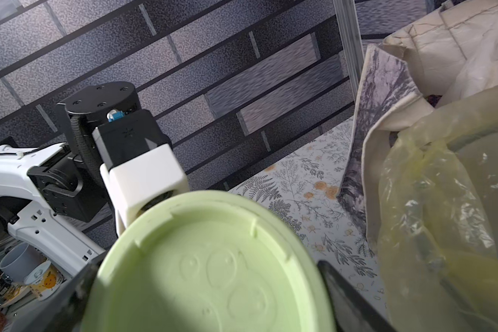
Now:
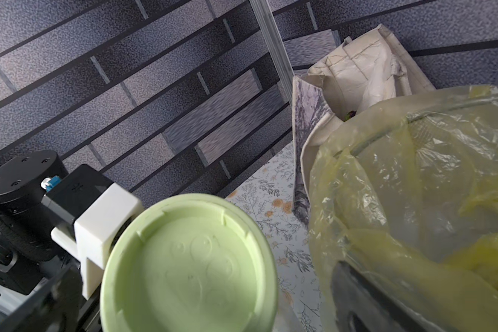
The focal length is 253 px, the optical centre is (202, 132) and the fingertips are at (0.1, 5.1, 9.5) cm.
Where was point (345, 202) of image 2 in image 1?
[435, 209]
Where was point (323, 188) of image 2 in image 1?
[406, 187]
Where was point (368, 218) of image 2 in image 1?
[464, 234]
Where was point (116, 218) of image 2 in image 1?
[153, 187]
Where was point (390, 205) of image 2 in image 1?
[497, 224]
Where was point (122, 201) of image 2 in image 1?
[164, 167]
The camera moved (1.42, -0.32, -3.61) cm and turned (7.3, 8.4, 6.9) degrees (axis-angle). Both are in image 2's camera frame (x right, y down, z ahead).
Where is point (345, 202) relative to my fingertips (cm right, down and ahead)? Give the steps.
In image 1: (435, 209)
Lens distortion: small
Corrected for the turn = (435, 209) rotated by (-7.3, -8.4, -6.9) degrees = (390, 210)
Disparity in x = 390 - 345 = 45 px
Pixels from centre = 390 - 202 = 188 px
Depth = (focal length * move right - pixels from centre * move ahead) / disparity = (253 * 1.42 - 188 * (-3.61)) / 45 = (359.26 - (-678.68)) / 45 = 1037.94 / 45 = 23.1 cm
Right of the camera ≈ 13.0 cm
Down from the camera ≈ 5.9 cm
From the fingertips = (right, down, depth) - fingertips = (13.0, 5.9, 23.1) - (0.1, 5.1, 9.5) = (12.9, 0.8, 13.6) cm
Between the fingers? no
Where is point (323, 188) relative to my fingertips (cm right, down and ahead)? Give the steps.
In image 1: (406, 187)
Lens distortion: small
Corrected for the turn = (406, 187) rotated by (-7.3, -8.4, -6.9) degrees = (362, 193)
Disparity in x = 362 - 323 = 39 px
Pixels from centre = 362 - 202 = 160 px
Depth = (focal length * move right - pixels from centre * move ahead) / disparity = (253 * 1.42 - 160 * (-3.61)) / 39 = (359.26 - (-577.6)) / 39 = 936.86 / 39 = 24.0 cm
Right of the camera ≈ 11.4 cm
Down from the camera ≈ 4.9 cm
From the fingertips = (right, down, depth) - fingertips = (11.4, 4.9, 24.0) - (0.1, 5.1, 9.5) = (11.3, -0.2, 14.5) cm
Between the fingers? no
